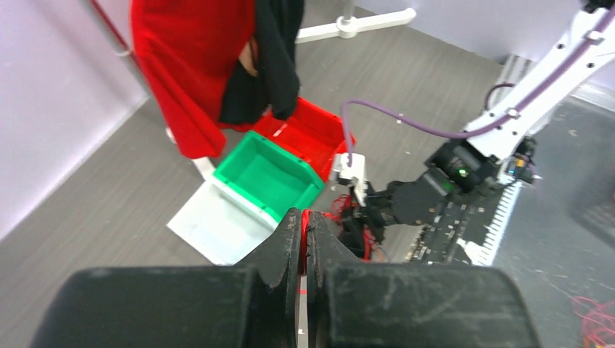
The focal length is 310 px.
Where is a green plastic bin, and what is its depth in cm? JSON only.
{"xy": [265, 174], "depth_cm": 67.6}
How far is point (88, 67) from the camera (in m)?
0.641
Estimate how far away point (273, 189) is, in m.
0.660
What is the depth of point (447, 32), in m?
0.830
